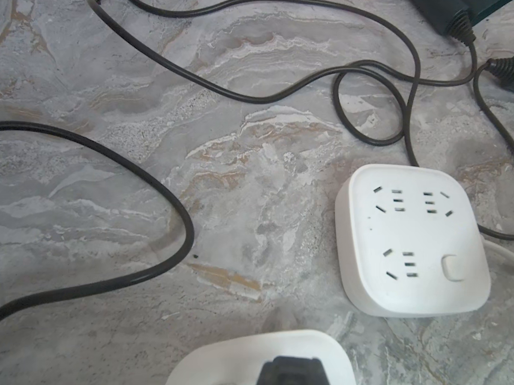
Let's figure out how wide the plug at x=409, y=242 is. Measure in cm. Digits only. 10.0
